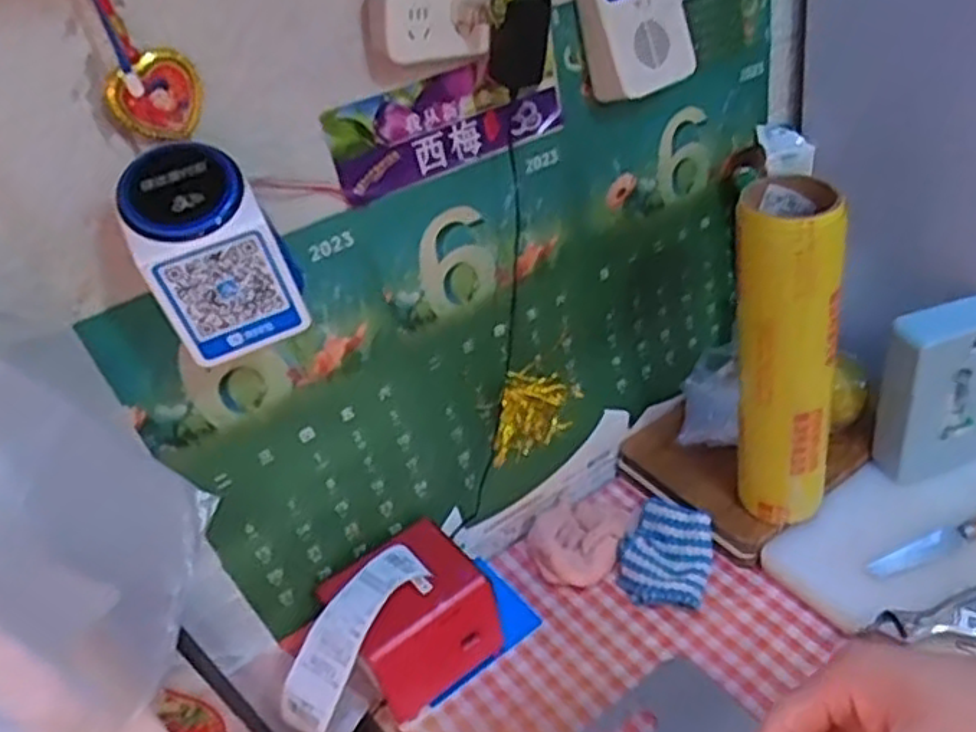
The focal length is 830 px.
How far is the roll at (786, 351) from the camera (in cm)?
80.0
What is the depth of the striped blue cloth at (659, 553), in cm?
88.1
